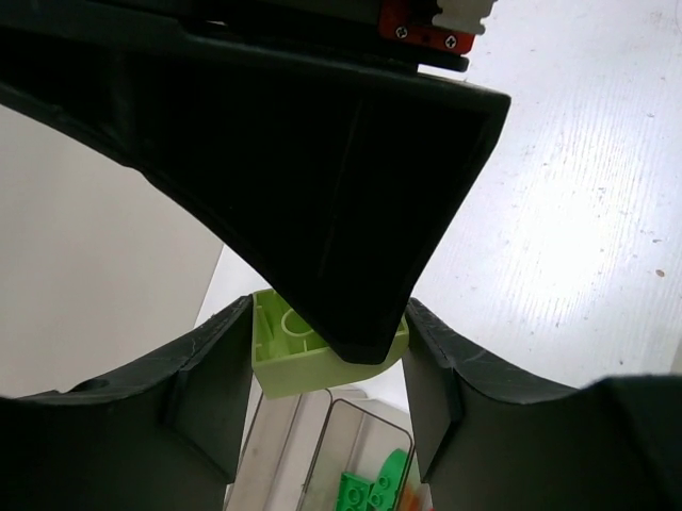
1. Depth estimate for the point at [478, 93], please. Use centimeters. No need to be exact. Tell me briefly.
Somewhere near 7 centimetres.
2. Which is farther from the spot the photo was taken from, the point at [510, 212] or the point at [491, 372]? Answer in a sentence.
The point at [510, 212] is the more distant one.
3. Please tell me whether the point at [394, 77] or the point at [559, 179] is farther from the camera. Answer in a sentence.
My answer is the point at [559, 179].
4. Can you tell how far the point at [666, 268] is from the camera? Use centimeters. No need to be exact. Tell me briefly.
30 centimetres from the camera.
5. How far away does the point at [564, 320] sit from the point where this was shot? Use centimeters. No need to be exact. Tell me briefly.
32 centimetres or so.
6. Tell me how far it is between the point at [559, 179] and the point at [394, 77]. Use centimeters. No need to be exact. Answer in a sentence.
The distance is about 34 centimetres.
